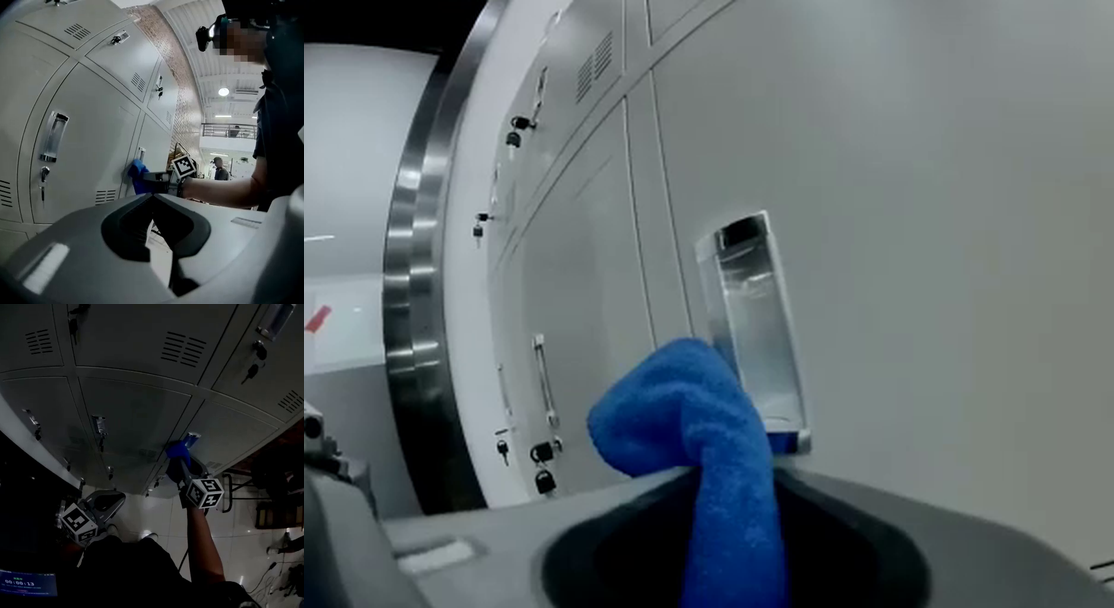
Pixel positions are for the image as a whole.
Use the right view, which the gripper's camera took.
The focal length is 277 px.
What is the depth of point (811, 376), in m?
0.116
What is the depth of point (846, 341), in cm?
10.7
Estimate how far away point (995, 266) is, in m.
0.074
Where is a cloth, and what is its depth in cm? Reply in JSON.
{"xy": [722, 507], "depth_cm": 8.3}
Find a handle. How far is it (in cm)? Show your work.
Location: (757, 325)
Endpoints: (732, 221), (768, 433)
Apparent span = √((768 − 732)² + (433 − 221)²) = 215 px
Actual span ≈ 10.4 cm
Distance from the camera = focal length × actual span ÷ apparent span = 277 × 10.4 ÷ 215 = 13.4 cm
